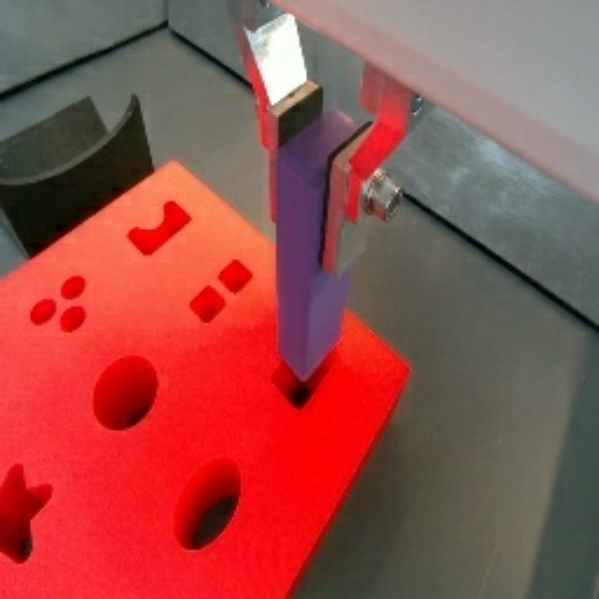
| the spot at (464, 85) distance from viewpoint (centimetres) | 6.6 |
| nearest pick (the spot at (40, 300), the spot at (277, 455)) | spot at (277, 455) |
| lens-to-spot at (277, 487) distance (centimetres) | 18.4 |
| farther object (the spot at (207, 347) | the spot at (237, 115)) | spot at (237, 115) |
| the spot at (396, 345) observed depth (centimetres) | 28.7 |
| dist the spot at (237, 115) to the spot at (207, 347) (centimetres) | 27.8 |
